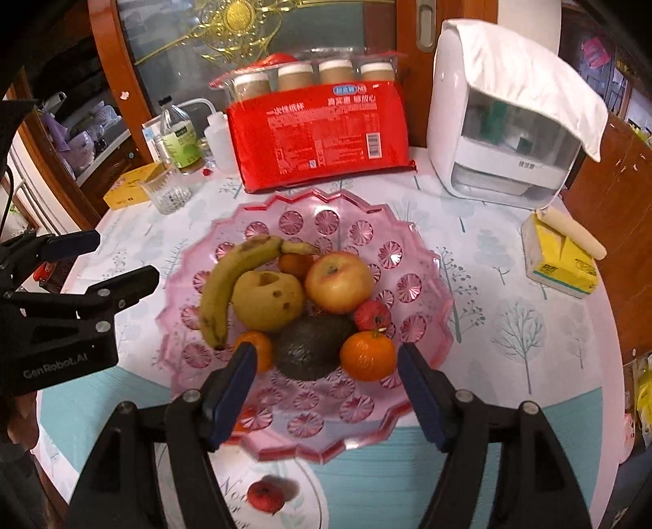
From the lens, the apple seen at (x=338, y=280) is about 22 cm away.
From the lens, the avocado seen at (x=312, y=346) is about 20 cm away.
From the lens, the white appliance seen at (x=505, y=118) is about 22 cm away.
From the lens, the pink scalloped fruit tray seen at (x=346, y=211) is about 28 cm away.
From the lens, the banana seen at (x=228, y=276) is about 24 cm away.
From the lens, point (x=192, y=222) is about 38 cm away.
The direct distance between the yellow pear seen at (x=267, y=299) and the white appliance seen at (x=505, y=118) works out to 38 cm.
